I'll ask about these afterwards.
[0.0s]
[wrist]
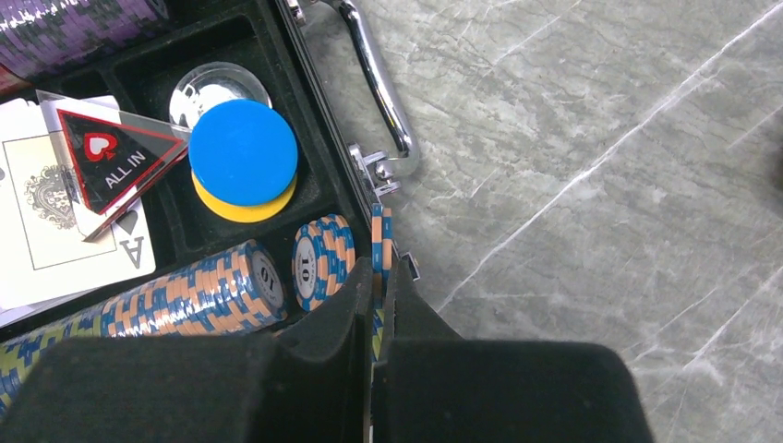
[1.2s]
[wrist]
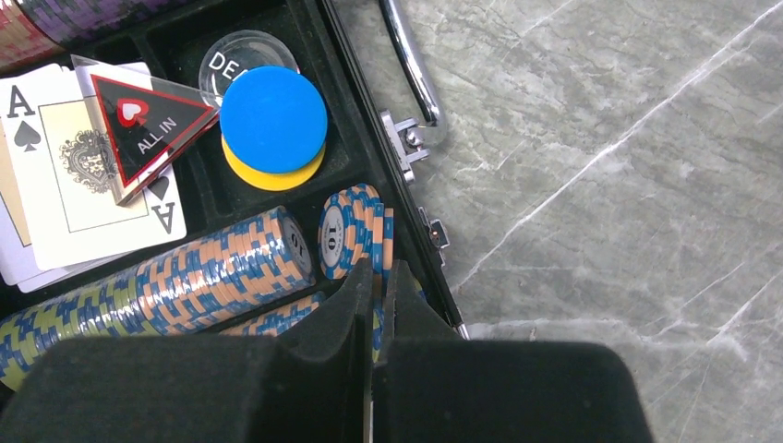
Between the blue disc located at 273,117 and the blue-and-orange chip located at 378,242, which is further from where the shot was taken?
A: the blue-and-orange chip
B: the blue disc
B
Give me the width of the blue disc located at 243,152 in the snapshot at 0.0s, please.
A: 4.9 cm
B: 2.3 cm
A
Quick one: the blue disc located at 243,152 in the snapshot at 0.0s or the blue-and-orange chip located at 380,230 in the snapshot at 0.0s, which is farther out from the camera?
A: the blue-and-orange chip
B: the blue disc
B
